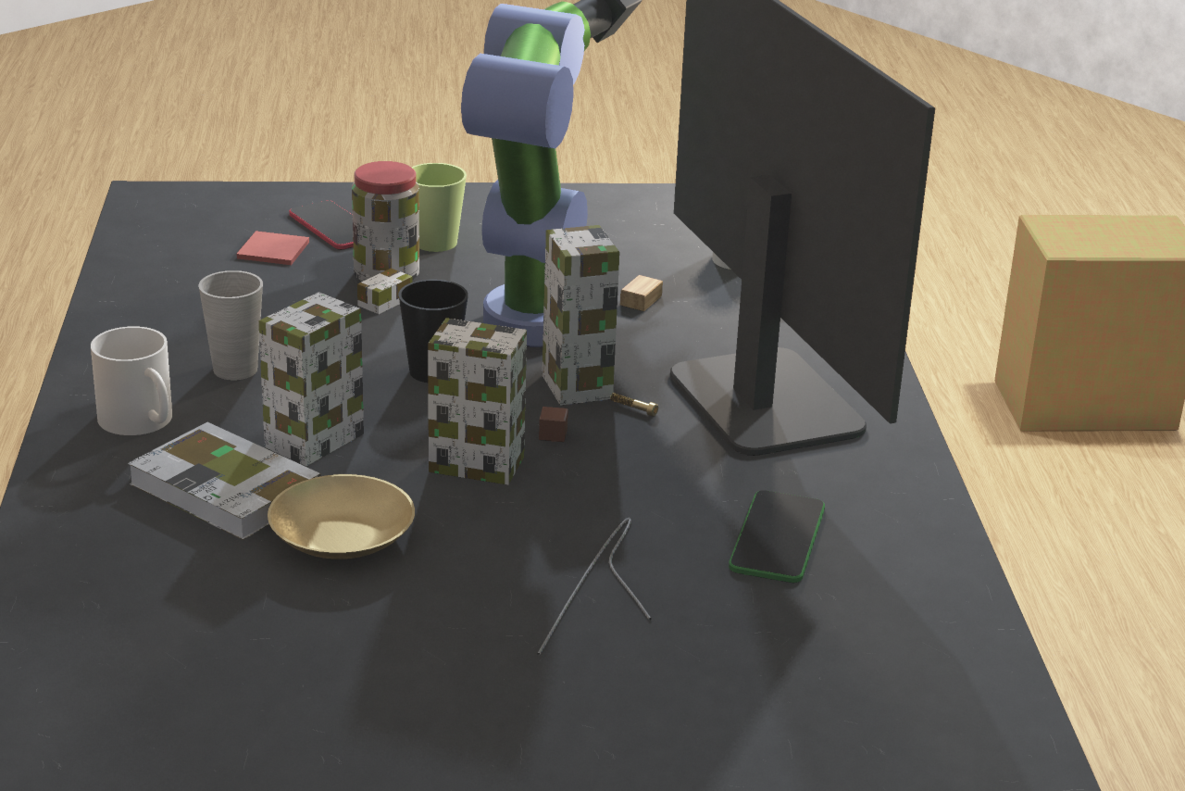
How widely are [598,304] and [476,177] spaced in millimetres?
2626

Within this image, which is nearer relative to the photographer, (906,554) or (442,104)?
(906,554)

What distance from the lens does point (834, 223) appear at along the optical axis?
2158 mm

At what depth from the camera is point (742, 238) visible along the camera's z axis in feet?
7.817

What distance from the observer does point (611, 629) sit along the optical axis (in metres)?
1.986

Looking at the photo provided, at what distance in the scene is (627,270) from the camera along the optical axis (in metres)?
2.703

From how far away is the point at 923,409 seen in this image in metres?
2.397

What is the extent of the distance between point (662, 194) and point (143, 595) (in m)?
1.180

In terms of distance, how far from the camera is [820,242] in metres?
2.195

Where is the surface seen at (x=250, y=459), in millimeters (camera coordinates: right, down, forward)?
(-369, 69, 2190)

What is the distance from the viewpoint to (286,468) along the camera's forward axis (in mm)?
2178

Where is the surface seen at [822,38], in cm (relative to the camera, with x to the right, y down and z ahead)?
(24.0, -37.3, 212.1)

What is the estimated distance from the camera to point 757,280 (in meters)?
2.296

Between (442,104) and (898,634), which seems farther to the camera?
(442,104)

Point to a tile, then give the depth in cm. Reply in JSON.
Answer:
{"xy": [273, 247], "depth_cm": 270.9}

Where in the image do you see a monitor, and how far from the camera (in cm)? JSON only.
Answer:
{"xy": [798, 219], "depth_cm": 223.7}

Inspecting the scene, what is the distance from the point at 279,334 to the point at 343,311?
0.078 metres

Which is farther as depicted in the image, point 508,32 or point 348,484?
point 508,32

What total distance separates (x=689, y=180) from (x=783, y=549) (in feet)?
1.922
